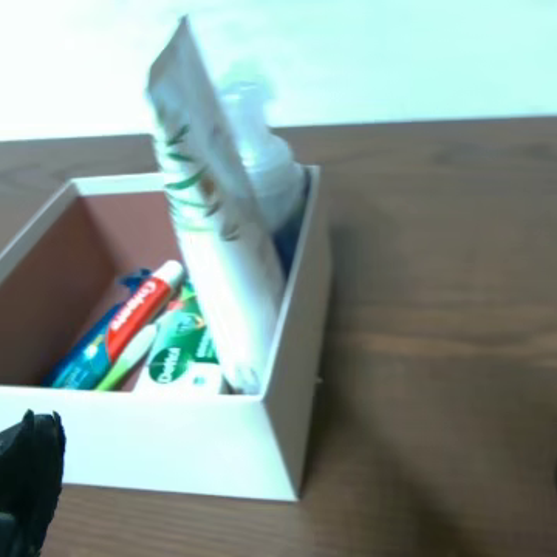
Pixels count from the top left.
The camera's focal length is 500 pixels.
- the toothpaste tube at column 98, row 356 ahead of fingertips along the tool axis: 0.21m
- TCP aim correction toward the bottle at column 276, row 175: 0.02m left / 0.01m up
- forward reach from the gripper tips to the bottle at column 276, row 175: 0.21m
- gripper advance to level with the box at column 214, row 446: 0.10m
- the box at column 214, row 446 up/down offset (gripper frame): 0.09m down
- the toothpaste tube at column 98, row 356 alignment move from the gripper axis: 0.14m left / 0.12m down
